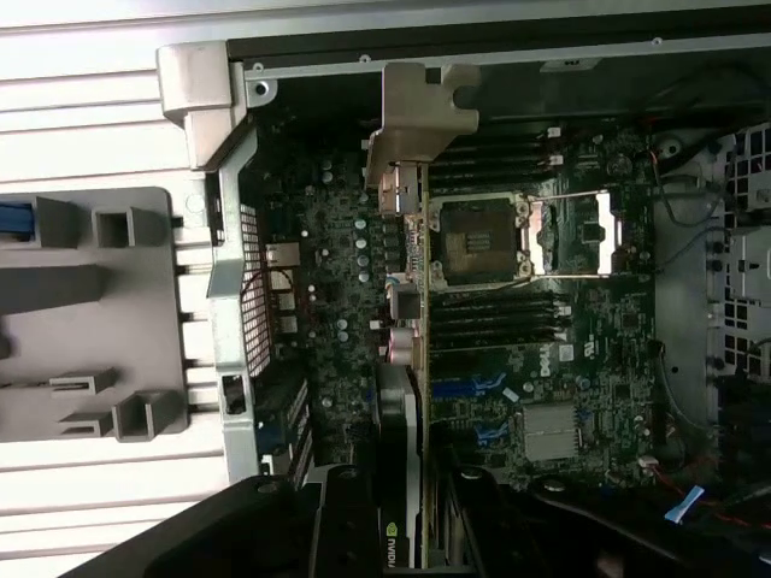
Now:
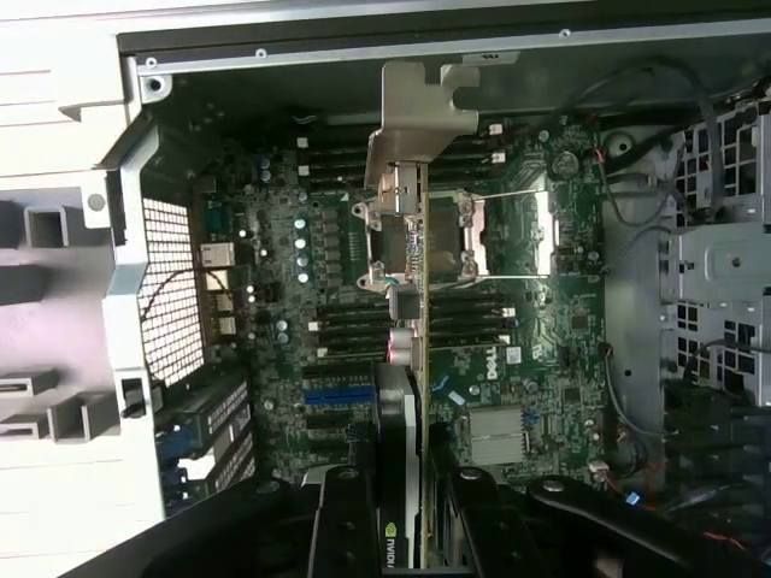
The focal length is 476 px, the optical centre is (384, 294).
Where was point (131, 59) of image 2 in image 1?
[239, 64]
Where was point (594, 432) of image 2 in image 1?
[644, 428]
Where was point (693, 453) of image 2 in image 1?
[753, 447]
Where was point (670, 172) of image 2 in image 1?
[718, 174]
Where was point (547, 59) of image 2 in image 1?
[624, 65]
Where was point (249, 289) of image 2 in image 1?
[311, 288]
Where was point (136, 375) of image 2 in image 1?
[236, 371]
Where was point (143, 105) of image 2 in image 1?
[248, 109]
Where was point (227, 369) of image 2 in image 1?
[288, 367]
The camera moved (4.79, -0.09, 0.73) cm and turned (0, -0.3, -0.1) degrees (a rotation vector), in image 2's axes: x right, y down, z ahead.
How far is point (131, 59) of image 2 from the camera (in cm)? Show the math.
Match in image 1: (239, 64)
Lens distortion: small
With the camera's turn undone = (239, 64) rotated by (0, 0.3, 0.1) degrees = (242, 64)
Shift in x = 242 - 131 = 111 px
Pixels from centre = 242 - 384 = -142 px
Depth = (focal length * move right - pixels from centre * move ahead) / shift = (476 * 4.79 - (-142) * 0.73) / 111 = (2280.04 - (-103.66)) / 111 = 2383.7 / 111 = 21.5 cm
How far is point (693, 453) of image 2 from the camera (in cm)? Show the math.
Match in image 1: (753, 447)
Lens distortion: small
With the camera's turn undone = (753, 447) rotated by (0, 0.3, 0.1) degrees = (757, 448)
Shift in x = 757 - 693 = 64 px
Pixels from centre = 757 - 384 = 373 px
Depth = (focal length * move right - pixels from centre * move ahead) / shift = (476 * 4.79 - 373 * 0.73) / 64 = (2280.04 - 272.29) / 64 = 2007.75 / 64 = 31.4 cm
